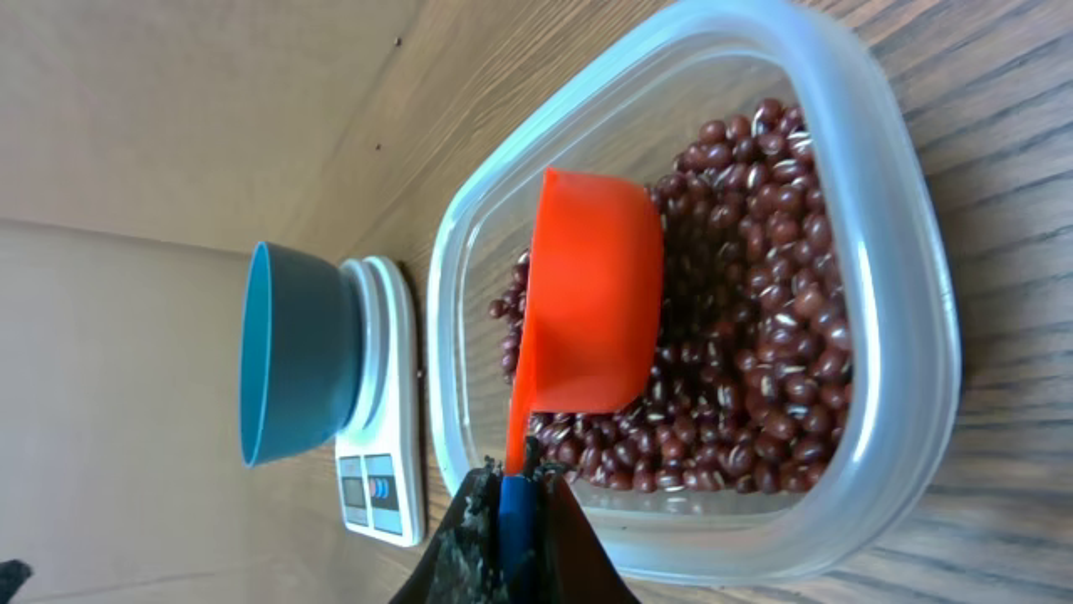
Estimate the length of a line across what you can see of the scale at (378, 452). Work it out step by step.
True span ≈ 21.2 cm
Opposite edges: (369, 257), (382, 539)
Apparent span = √((382 - 369)² + (539 - 257)²) = 282 px
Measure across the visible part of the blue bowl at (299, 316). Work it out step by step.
True span ≈ 14.0 cm
Opposite edges: (300, 252), (300, 452)
Apparent span = 452 - 252 = 200 px
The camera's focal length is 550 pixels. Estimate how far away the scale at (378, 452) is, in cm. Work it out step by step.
Depth = focal length × true span / apparent span = 550 × 21.2 / 282 = 41.3 cm
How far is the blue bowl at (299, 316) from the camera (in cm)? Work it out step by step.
Depth = focal length × true span / apparent span = 550 × 14.0 / 200 = 38.5 cm
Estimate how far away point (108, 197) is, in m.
0.795
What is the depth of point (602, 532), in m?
0.128
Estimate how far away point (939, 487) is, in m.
0.129
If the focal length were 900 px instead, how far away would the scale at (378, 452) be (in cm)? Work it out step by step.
Depth = focal length × true span / apparent span = 900 × 21.2 / 282 = 67.7 cm
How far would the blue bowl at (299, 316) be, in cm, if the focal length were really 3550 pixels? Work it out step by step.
Depth = focal length × true span / apparent span = 3550 × 14.0 / 200 = 248.5 cm
